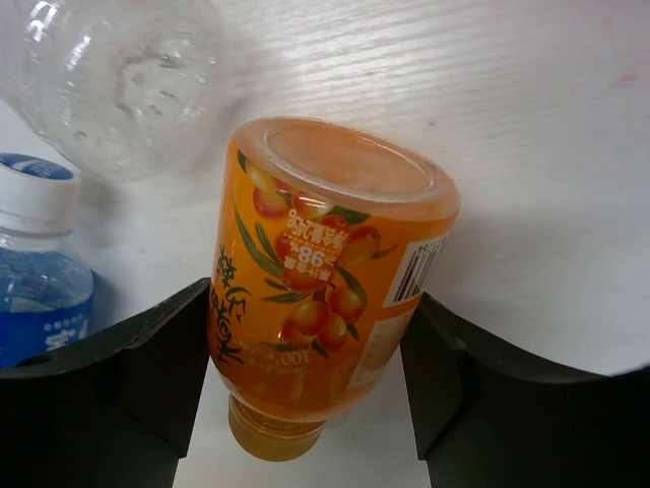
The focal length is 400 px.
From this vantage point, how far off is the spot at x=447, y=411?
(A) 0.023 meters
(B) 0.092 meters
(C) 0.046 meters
(B)
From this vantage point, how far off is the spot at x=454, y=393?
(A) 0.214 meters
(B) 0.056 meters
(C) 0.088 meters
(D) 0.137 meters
(C)
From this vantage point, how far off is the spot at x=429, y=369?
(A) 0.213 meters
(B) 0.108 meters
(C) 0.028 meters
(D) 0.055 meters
(B)
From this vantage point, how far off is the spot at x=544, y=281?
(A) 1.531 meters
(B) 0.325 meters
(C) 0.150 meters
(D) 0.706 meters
(C)
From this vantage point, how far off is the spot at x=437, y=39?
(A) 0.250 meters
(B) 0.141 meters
(B)
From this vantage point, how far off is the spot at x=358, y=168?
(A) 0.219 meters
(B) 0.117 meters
(B)
